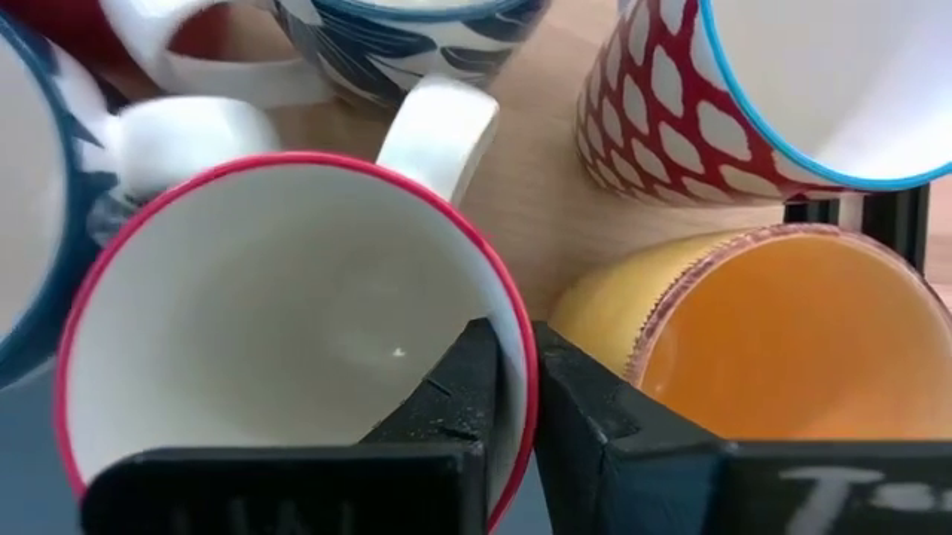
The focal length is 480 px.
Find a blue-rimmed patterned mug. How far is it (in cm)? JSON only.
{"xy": [372, 43], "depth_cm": 10.1}
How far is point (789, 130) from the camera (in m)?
0.124
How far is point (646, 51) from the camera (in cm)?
12.2
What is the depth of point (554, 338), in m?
0.094
